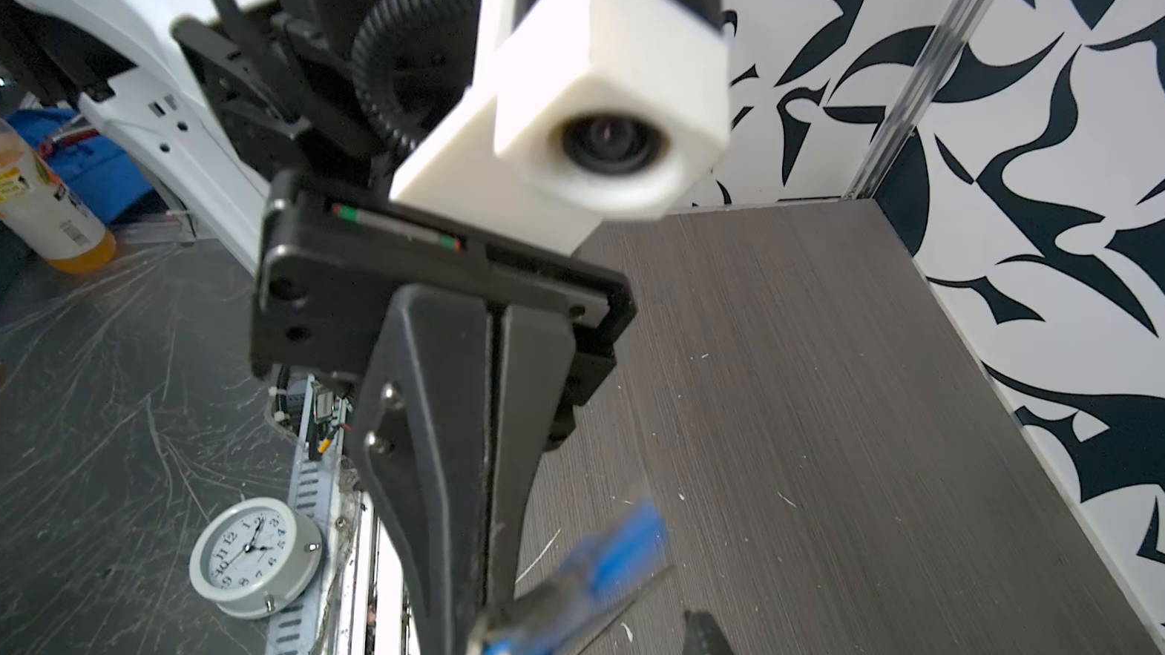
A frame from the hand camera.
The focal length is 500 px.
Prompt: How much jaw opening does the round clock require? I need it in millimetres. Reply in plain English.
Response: The round clock is approximately 94 mm in width.

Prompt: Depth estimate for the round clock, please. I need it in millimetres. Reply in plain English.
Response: Judging by eye, the round clock is 421 mm from the camera.

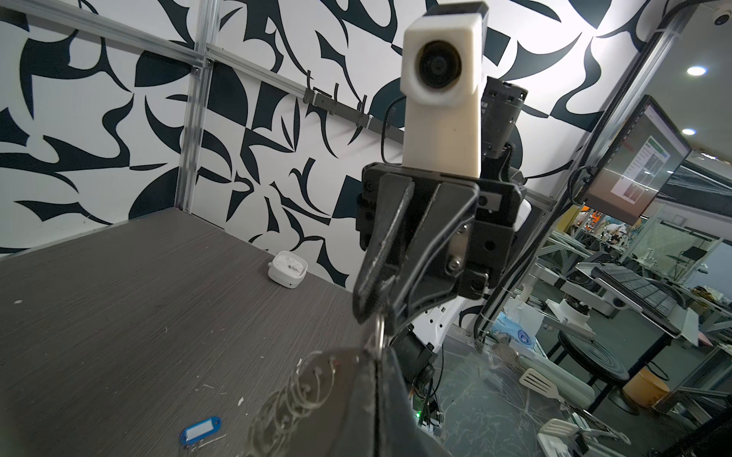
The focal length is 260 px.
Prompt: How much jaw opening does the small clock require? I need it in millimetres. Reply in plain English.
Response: The small clock is approximately 92 mm in width.

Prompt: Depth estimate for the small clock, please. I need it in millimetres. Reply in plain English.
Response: Judging by eye, the small clock is 690 mm from the camera.

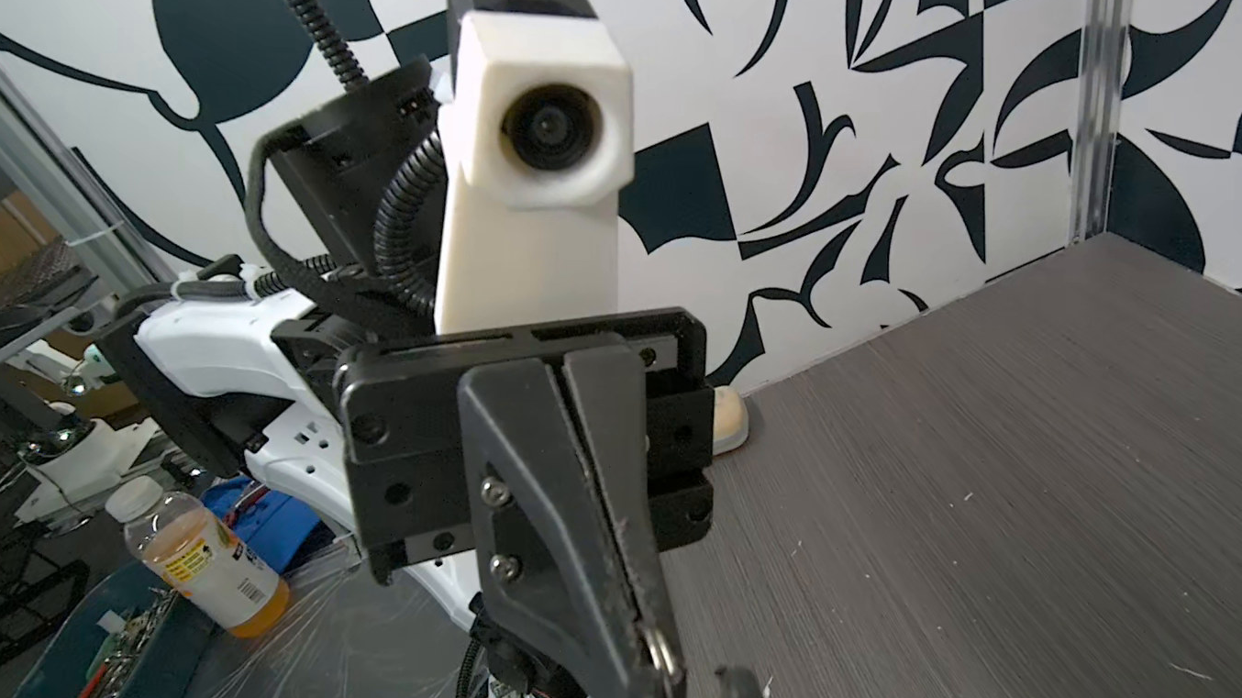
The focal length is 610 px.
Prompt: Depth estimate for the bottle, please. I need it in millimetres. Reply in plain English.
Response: Judging by eye, the bottle is 615 mm from the camera.

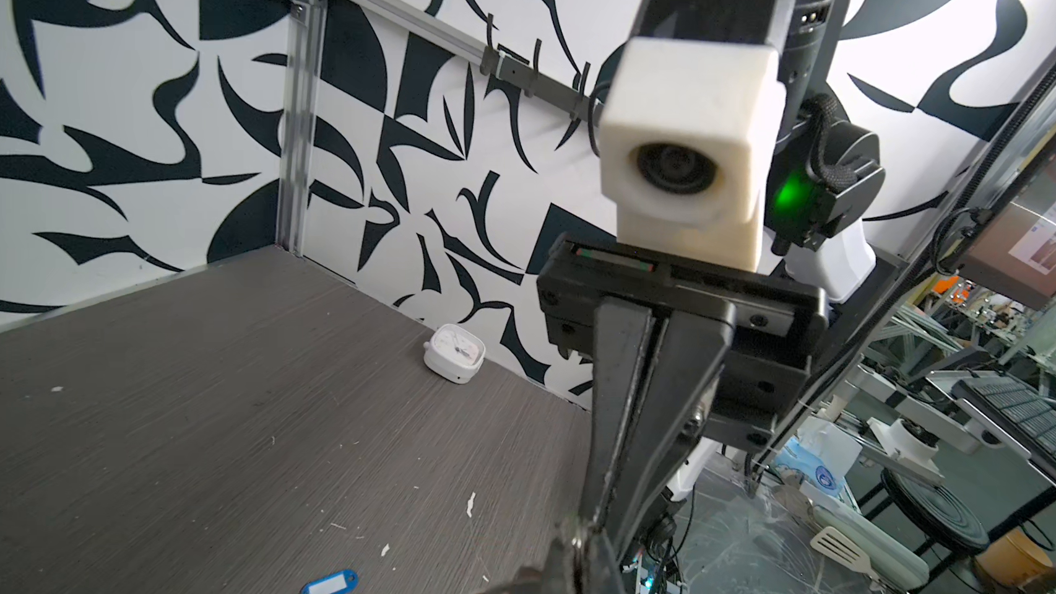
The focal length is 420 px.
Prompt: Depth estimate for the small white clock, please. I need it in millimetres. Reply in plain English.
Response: Judging by eye, the small white clock is 709 mm from the camera.

